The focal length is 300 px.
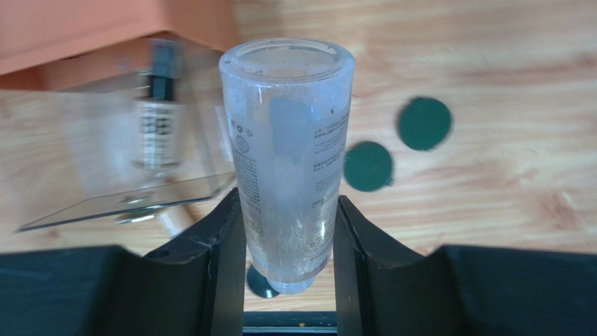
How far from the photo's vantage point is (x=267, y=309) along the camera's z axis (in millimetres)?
373

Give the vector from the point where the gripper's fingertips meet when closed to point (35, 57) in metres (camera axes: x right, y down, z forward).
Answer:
(-0.160, -0.085, 0.036)

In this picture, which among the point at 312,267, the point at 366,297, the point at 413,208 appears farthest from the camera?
the point at 413,208

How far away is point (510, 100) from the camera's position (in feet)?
0.95

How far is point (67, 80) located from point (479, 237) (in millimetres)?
432

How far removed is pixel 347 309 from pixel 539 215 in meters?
0.32

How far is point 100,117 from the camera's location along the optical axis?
1.146ft

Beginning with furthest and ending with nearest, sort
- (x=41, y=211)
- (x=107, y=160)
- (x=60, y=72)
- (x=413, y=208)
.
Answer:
1. (x=41, y=211)
2. (x=107, y=160)
3. (x=413, y=208)
4. (x=60, y=72)

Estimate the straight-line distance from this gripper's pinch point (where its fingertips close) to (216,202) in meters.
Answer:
0.22

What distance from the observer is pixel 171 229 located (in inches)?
13.31

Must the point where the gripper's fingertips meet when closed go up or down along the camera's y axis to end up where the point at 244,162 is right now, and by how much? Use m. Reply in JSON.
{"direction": "up", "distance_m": 0.019}

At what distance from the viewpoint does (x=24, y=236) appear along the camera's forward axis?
398mm

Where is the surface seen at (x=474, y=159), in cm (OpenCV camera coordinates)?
(18.2, -0.6, 30.5)

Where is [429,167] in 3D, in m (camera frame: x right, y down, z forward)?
(0.139, 0.002, 0.312)

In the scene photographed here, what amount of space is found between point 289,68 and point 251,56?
0.054 ft

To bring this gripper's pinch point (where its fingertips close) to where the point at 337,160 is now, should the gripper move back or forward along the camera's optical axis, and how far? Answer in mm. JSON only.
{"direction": "back", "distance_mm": 48}

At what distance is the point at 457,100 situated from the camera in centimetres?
29.6

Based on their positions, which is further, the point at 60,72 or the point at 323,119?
the point at 60,72

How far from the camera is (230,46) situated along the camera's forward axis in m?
0.28

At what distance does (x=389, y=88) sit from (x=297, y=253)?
0.765 feet

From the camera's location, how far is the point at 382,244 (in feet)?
0.27

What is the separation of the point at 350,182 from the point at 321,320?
183mm

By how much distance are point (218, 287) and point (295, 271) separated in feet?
0.19

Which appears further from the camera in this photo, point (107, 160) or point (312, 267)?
point (107, 160)

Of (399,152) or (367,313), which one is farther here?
(399,152)

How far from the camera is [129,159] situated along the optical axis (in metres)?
0.36

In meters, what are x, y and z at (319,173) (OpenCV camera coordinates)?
(0.008, 0.002, 0.098)
